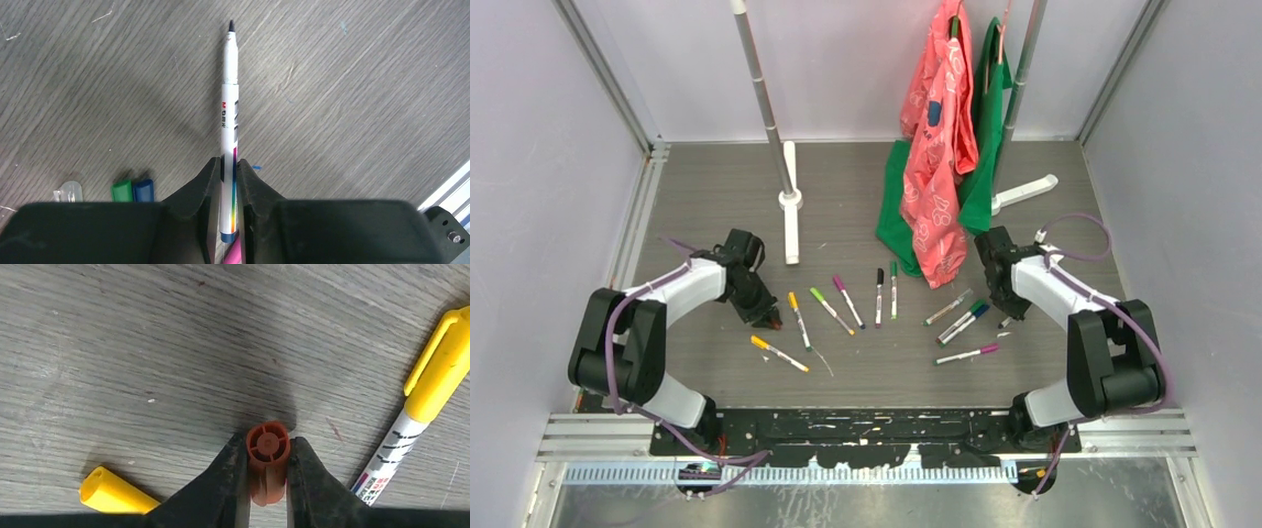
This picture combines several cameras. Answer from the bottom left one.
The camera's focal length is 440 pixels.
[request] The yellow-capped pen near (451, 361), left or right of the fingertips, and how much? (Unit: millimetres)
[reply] Best guess: 55 mm to the right.
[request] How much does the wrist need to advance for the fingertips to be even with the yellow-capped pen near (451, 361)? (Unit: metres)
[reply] About 0.005 m along the axis.
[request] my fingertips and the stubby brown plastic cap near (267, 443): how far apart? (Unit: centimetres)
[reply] About 1.6 cm.
